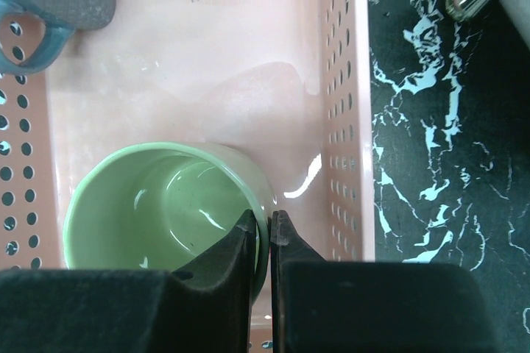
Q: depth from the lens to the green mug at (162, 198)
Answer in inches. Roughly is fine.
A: About 7 inches.
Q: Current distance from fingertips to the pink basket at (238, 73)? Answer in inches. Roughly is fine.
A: About 4 inches.
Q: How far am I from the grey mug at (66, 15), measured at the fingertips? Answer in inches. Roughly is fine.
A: About 6 inches.
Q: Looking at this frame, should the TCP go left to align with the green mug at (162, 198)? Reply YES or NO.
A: YES.
